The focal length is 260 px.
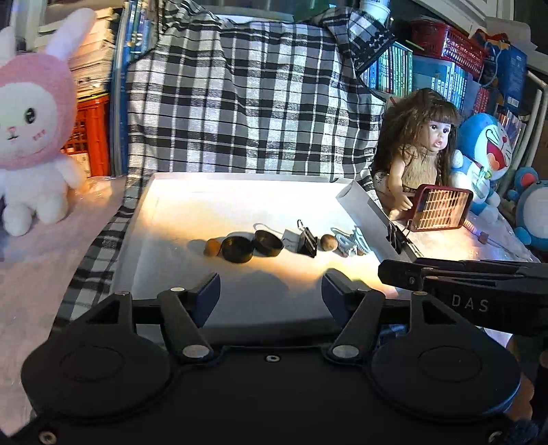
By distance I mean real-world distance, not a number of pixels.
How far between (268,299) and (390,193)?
11.38 inches

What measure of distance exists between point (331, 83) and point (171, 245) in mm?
322

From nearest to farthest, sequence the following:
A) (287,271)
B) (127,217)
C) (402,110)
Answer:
(287,271)
(127,217)
(402,110)

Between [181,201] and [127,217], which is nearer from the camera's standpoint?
[127,217]

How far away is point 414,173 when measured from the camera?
15.96 inches

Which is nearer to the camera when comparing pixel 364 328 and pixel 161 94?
pixel 364 328

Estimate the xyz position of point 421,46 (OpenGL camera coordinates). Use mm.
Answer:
(371, 419, -451)

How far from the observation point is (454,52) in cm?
39.5

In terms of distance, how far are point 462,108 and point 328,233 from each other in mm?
538

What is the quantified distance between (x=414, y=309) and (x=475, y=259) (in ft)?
1.236

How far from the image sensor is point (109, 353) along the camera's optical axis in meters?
0.050

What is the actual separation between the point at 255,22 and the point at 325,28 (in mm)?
114

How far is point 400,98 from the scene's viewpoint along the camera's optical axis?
0.393 m

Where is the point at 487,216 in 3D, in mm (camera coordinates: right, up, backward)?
(488, -5, -425)

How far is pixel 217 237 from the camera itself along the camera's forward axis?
0.280 m

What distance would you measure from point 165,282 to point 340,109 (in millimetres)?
342

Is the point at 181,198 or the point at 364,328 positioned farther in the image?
the point at 181,198

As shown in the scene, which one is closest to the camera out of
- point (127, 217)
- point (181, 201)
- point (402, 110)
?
point (127, 217)

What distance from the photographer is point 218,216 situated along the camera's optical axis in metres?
0.310

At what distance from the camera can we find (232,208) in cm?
32.7

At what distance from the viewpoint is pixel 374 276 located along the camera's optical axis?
0.266 m

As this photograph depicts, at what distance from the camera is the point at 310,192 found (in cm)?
37.7

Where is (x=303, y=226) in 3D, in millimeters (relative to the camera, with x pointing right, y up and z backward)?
(41, -14, -325)
